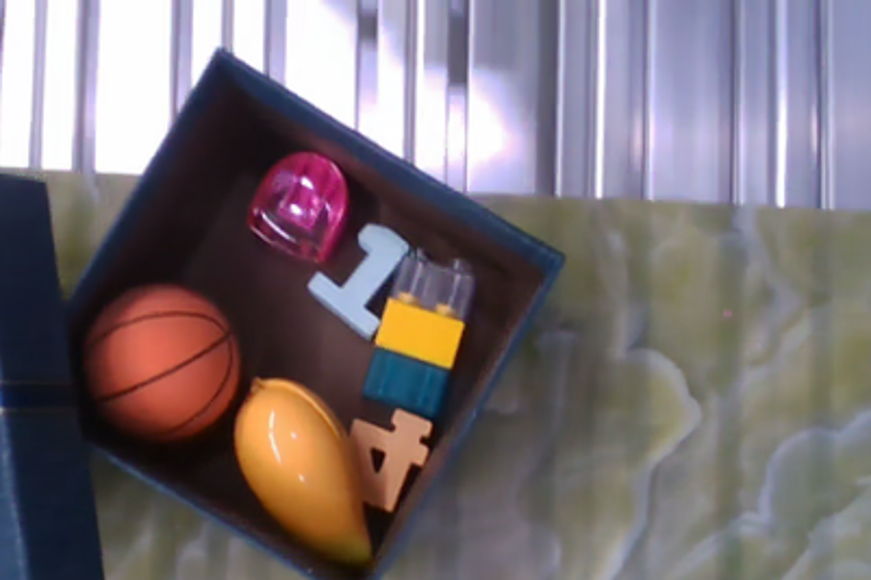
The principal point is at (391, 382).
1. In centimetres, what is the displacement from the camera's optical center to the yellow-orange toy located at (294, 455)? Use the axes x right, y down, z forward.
[-3.7, 2.8, 37.9]
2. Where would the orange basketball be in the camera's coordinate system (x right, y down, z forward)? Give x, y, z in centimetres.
[-8.4, -1.6, 35.8]
